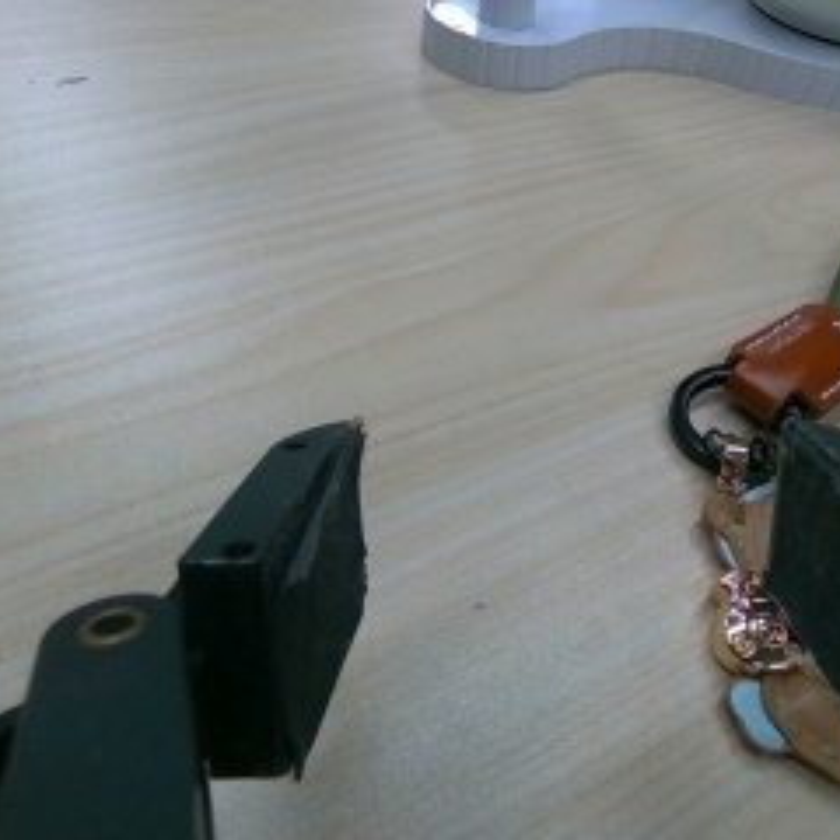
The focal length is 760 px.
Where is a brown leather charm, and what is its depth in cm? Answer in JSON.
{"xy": [810, 358], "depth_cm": 16.7}
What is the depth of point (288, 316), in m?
0.174
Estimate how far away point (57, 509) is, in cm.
13.4
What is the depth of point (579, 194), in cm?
22.3
